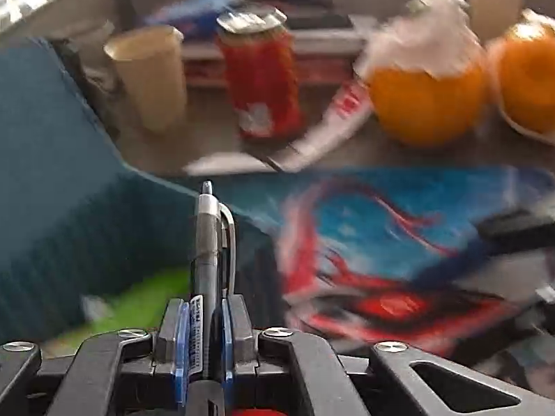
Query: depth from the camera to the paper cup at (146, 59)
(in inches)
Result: 19.7 inches
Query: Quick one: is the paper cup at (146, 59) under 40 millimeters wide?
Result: no
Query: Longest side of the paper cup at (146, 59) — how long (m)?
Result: 0.107 meters
